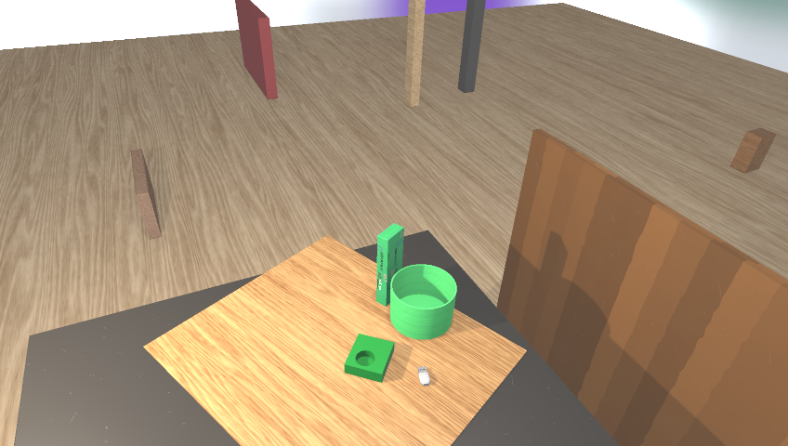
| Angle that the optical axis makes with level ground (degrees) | 35° |
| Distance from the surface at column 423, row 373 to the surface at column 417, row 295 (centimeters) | 17.7 cm |
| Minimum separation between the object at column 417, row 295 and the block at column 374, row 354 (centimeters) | 3.7 cm |
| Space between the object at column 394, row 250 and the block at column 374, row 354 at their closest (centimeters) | 9.1 cm |
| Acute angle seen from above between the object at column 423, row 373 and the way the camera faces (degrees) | 12° |
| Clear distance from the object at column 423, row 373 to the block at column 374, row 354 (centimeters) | 4.6 cm |
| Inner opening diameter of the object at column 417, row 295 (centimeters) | 10.6 cm |
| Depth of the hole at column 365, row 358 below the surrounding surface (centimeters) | 1.4 cm |
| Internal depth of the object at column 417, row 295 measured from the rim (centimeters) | 6.9 cm |
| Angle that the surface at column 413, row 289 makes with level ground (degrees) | 88° |
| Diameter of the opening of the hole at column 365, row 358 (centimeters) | 3.0 cm |
